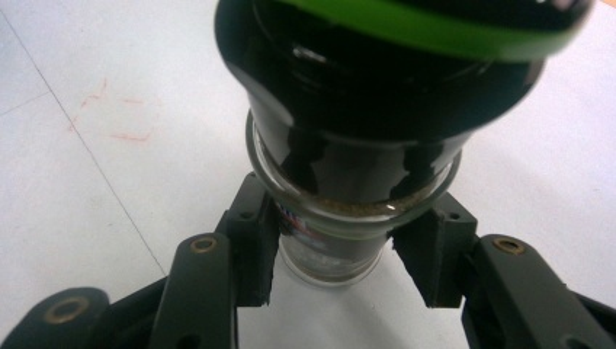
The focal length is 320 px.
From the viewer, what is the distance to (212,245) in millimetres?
63

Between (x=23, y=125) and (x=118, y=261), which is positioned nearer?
(x=118, y=261)

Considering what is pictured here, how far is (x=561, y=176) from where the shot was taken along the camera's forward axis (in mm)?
144

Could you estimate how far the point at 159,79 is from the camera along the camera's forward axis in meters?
0.172

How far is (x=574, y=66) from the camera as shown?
17.6 cm

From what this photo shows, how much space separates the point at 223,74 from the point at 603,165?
0.194m

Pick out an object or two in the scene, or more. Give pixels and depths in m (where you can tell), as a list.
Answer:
- jar (330,246): 0.062 m
- glass spice grinder (363,146)
- wider cap (378,80)

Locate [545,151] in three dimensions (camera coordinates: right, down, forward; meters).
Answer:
(0.114, -0.011, 0.150)

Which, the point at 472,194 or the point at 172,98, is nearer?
the point at 472,194

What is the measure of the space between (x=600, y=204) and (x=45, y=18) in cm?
31.6

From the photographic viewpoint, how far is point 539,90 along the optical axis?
168 mm

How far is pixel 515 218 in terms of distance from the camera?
13.5 centimetres

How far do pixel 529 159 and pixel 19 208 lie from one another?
0.760 feet

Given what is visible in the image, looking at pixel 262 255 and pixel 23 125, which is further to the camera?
pixel 23 125

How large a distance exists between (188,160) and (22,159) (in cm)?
7.8

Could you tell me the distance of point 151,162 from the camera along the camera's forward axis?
14.7 cm

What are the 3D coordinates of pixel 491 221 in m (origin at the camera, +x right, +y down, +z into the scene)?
(0.079, 0.020, 0.134)

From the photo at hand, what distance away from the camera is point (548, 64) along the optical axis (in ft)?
0.579
